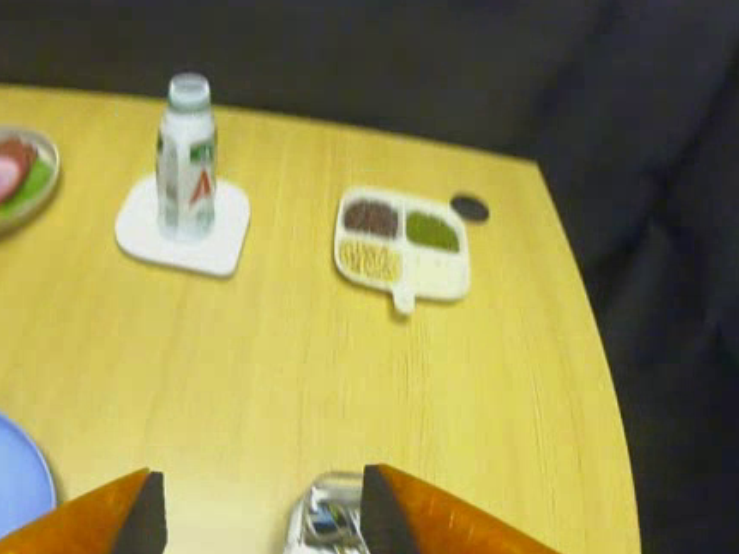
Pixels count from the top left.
What's the distance to the wooden table at (187,378) from the camera position, in inches? 18.4
What is the distance between the wooden table at (187,378) and the bottle at (187,158), measured point to point, in inches? 8.9
How far is the divided tray at (403,244) to point (455,93), in inches? 10.6
In this picture, how far from the camera is the divided tray at (403,244), in inches? 24.5
